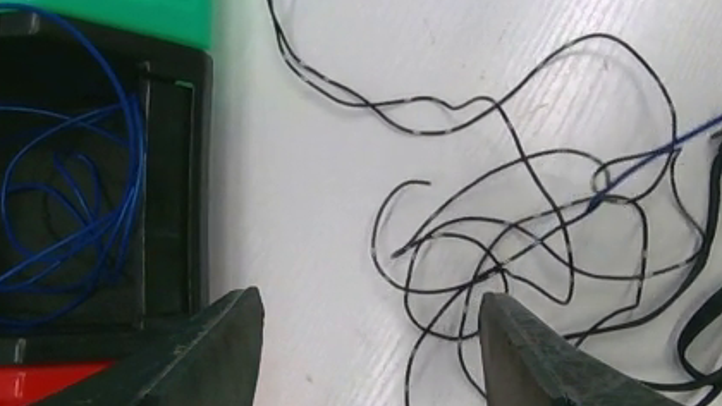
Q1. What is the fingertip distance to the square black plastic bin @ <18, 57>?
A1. 18.4 centimeters.

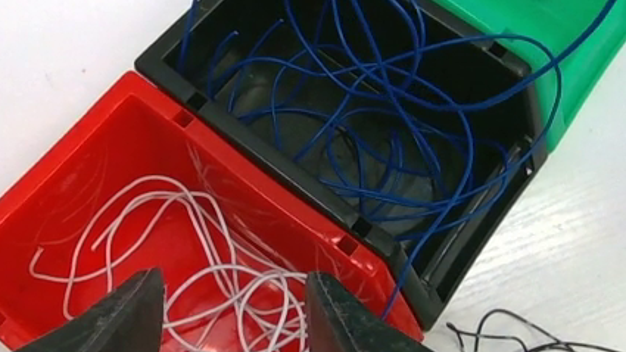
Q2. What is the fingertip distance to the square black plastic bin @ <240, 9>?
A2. 18.2 centimeters.

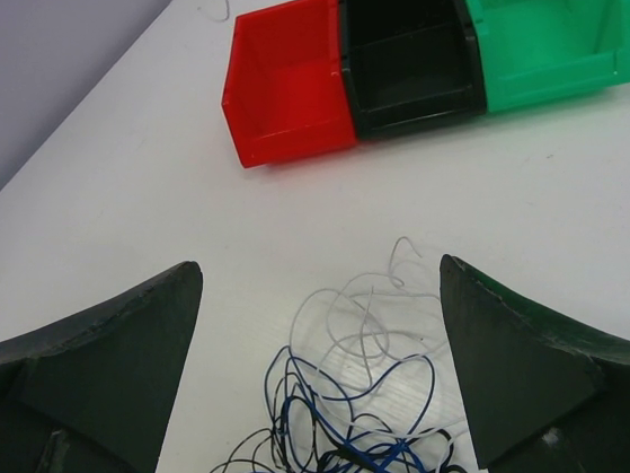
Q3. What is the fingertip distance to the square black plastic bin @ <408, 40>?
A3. 43.3 centimeters.

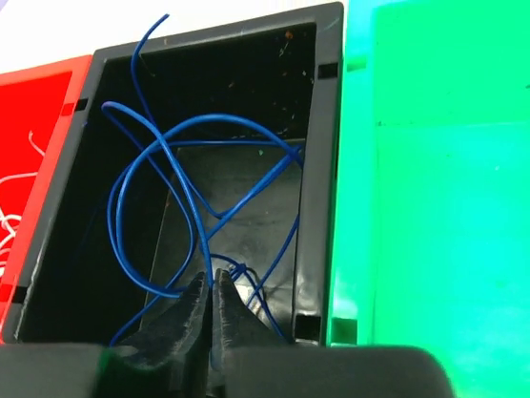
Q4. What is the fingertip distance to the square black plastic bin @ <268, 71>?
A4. 9.6 centimeters.

